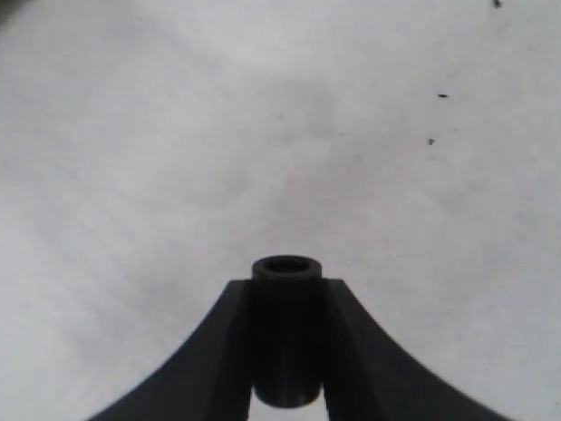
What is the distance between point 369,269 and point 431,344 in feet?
0.168

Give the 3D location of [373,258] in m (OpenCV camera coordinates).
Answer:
(0.044, 0.022, 0.210)

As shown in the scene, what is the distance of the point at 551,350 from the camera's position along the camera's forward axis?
239mm

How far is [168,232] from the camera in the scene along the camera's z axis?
18.8 cm

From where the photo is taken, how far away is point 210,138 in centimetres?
18.7

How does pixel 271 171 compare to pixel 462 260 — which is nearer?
pixel 271 171

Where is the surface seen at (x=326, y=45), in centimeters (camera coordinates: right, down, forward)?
(2.0, -7.2, 19.2)

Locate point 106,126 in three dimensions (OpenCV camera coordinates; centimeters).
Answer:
(-6.9, -3.3, 17.8)

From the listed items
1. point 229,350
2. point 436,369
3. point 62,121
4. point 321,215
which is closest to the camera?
point 229,350

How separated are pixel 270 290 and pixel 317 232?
0.098 m

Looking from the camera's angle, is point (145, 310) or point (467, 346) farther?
point (467, 346)

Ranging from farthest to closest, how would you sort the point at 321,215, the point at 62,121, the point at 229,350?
the point at 321,215 → the point at 62,121 → the point at 229,350

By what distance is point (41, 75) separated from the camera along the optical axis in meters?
0.170

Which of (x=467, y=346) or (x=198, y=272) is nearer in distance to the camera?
(x=198, y=272)

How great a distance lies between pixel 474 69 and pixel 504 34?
0.074 ft

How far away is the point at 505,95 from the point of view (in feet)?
0.701

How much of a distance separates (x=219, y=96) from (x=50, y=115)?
2.58 inches

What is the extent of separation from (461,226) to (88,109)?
0.574ft

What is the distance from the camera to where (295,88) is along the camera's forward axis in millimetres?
192

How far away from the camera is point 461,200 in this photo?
216mm

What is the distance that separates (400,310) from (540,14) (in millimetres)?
157

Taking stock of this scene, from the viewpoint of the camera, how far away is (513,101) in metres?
0.215

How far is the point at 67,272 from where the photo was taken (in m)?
0.182
